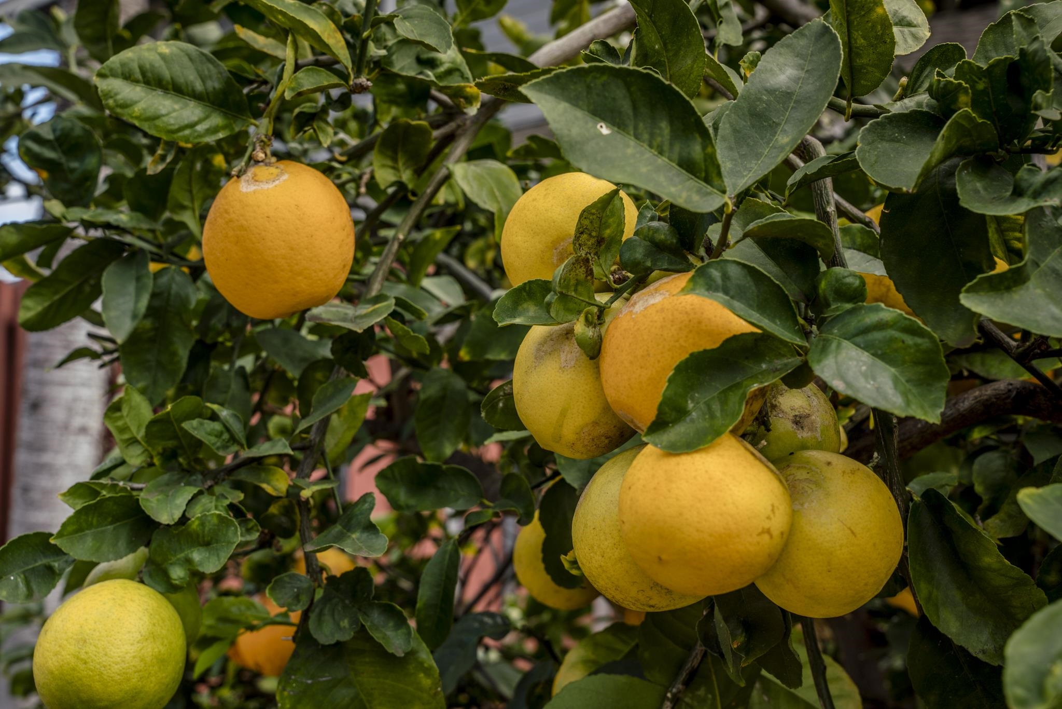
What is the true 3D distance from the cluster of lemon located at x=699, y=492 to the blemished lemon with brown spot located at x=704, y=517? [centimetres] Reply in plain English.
The estimated distance from the blemished lemon with brown spot located at x=704, y=517 to the cluster of lemon located at x=699, y=492 is 1.0 centimetres.
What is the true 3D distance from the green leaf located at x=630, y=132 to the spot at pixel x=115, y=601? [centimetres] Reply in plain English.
The estimated distance from the spot at pixel x=115, y=601 to the green leaf located at x=630, y=132 is 39.0 centimetres.
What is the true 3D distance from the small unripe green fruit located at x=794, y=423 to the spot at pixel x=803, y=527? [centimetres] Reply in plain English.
The estimated distance from the spot at pixel x=803, y=527 to the small unripe green fruit located at x=794, y=423 is 6.2 centimetres.
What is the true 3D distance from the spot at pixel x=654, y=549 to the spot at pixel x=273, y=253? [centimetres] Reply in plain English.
The estimated distance from the spot at pixel x=273, y=253 to the spot at pixel x=654, y=549 is 31.0 centimetres.
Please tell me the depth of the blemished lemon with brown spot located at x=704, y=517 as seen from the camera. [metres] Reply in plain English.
Along the camera's viewing axis, the blemished lemon with brown spot located at x=704, y=517 is 0.433 metres out.
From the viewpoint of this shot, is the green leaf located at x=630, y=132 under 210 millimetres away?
no
